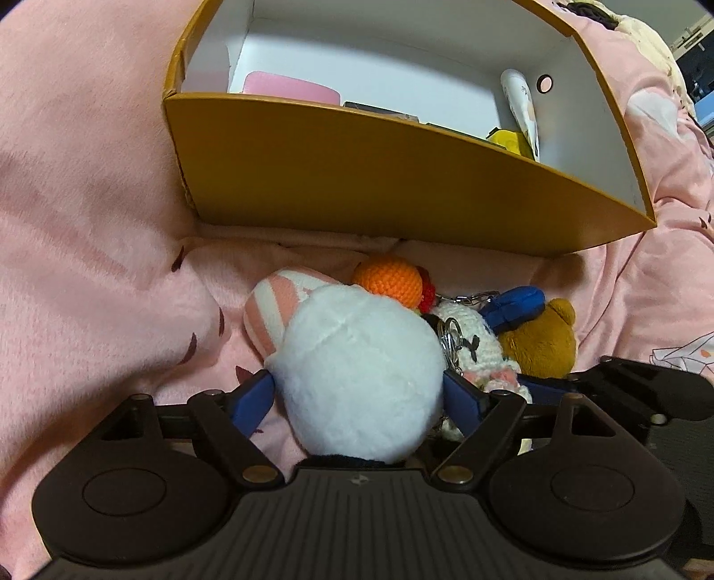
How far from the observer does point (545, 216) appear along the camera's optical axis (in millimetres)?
170

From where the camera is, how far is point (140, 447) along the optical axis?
0.191 ft

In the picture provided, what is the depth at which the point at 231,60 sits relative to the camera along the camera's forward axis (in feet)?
0.58

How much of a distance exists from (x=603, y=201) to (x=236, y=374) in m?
0.22

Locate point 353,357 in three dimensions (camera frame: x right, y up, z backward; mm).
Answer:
(-1, -22, -116)

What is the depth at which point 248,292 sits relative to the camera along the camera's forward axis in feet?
0.55

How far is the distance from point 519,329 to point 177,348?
19.0 centimetres

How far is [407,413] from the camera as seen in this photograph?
11.0 centimetres

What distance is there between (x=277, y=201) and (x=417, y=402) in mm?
112

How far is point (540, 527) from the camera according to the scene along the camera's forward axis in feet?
0.13

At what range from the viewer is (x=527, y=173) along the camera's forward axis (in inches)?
4.90

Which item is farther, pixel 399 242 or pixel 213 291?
pixel 399 242

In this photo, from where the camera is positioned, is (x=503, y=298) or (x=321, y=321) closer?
(x=321, y=321)

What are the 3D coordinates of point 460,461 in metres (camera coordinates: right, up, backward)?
(0.022, -0.036, -0.063)

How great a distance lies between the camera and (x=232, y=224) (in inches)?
7.01

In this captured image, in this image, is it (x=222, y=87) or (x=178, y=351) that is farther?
(x=222, y=87)

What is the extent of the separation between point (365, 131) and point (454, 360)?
125 millimetres
